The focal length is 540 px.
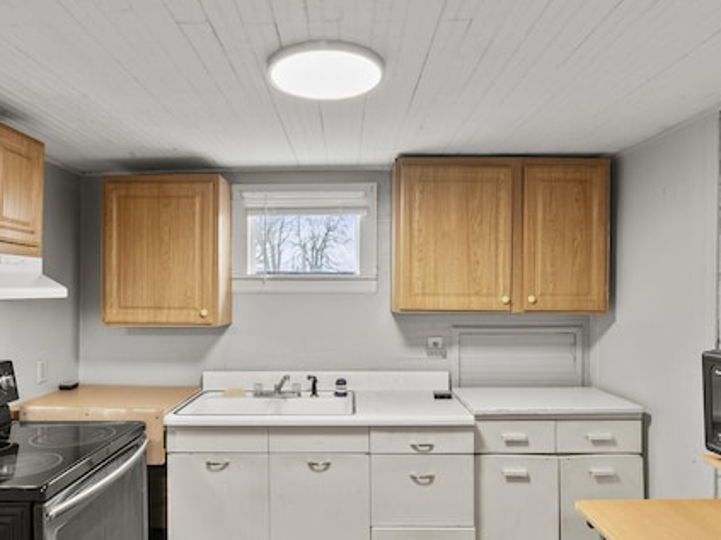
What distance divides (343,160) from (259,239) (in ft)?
2.17

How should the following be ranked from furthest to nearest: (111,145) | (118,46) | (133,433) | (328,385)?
(328,385)
(111,145)
(133,433)
(118,46)

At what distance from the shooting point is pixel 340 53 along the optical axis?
4.96 ft

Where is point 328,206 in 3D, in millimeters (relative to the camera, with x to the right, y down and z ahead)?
(-189, -354, 3078)

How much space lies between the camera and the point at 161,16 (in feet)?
4.36

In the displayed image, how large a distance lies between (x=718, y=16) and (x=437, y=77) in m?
0.73

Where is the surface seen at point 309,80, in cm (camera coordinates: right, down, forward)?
(-16, -57, 165)

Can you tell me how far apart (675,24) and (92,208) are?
9.43 feet

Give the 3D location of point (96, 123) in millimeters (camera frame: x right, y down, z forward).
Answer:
(-1069, -589, 2160)

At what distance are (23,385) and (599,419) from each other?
2721 millimetres

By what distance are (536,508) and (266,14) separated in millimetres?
2265

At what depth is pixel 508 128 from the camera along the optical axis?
2357 mm

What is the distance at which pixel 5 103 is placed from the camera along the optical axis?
6.25 ft

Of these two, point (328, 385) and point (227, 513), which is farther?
point (328, 385)

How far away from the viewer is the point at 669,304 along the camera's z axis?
238 centimetres

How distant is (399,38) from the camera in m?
1.47

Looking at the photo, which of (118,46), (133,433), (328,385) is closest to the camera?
(118,46)

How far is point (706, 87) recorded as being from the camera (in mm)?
1889

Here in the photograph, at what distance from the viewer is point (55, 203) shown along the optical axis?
281cm

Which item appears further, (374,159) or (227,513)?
(374,159)

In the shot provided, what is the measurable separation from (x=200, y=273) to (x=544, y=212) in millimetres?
1782

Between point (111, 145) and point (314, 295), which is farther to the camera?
point (314, 295)

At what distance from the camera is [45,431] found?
2.06 m
